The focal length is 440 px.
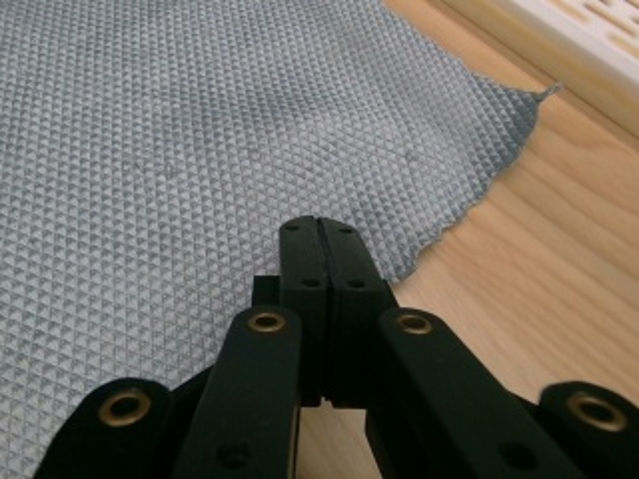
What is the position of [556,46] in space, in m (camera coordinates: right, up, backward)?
(0.083, 0.068, -0.161)

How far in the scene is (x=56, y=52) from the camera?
5.39 inches

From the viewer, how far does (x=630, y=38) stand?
16.6cm

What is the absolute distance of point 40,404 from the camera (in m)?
0.08

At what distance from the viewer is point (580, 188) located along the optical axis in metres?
0.14

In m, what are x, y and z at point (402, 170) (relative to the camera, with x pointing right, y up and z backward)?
(0.025, 0.021, -0.133)

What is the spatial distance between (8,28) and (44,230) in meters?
0.09

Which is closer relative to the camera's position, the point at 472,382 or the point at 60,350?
the point at 472,382

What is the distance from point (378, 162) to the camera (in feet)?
0.44

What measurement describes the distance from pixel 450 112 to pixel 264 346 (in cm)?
11.4

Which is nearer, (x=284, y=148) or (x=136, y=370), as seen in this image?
(x=136, y=370)

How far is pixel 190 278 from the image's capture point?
0.303 ft

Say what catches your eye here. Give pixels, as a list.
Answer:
- cloth (104, 170)

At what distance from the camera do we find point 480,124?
146 millimetres

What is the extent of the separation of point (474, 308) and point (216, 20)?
5.08 inches

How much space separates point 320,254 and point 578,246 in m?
0.09

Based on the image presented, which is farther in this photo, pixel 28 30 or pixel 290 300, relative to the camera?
pixel 28 30

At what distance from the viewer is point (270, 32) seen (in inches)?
6.05
